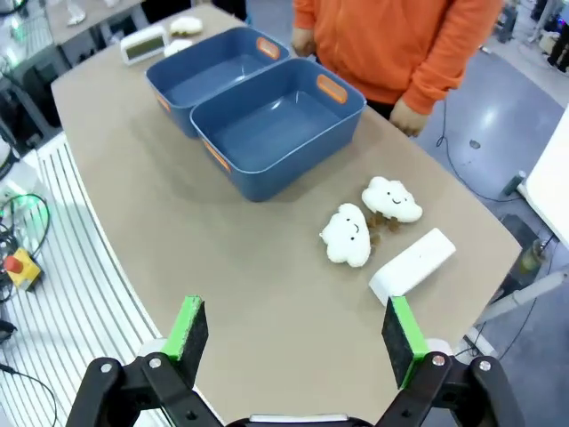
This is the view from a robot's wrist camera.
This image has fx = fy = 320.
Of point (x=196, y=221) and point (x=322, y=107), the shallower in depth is point (x=196, y=221).
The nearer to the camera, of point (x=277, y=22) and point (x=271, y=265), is point (x=271, y=265).
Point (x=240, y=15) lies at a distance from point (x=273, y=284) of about 80.9 inches.
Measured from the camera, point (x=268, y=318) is 18.3 inches away.
